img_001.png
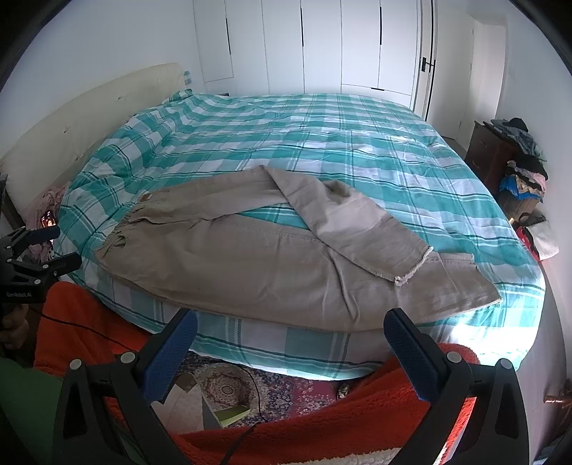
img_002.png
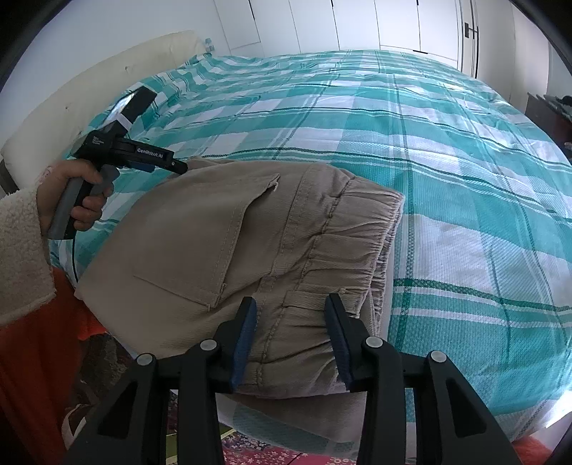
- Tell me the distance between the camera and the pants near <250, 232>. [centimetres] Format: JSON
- {"answer_cm": 14.3}
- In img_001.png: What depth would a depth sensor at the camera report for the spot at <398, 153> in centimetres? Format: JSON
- {"answer_cm": 69.9}
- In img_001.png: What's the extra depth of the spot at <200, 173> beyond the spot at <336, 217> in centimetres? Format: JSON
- {"answer_cm": 23.3}
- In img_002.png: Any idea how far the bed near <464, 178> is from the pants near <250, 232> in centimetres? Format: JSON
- {"answer_cm": 26.4}
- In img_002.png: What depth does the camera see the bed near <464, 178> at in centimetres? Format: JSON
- {"answer_cm": 20.2}
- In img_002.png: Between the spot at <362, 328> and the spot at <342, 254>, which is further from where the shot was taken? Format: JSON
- {"answer": "spot at <342, 254>"}
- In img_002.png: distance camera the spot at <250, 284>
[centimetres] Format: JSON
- {"answer_cm": 12.7}
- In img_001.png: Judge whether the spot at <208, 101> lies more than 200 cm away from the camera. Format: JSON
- {"answer": false}
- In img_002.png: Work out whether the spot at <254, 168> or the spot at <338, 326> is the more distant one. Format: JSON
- {"answer": "spot at <254, 168>"}
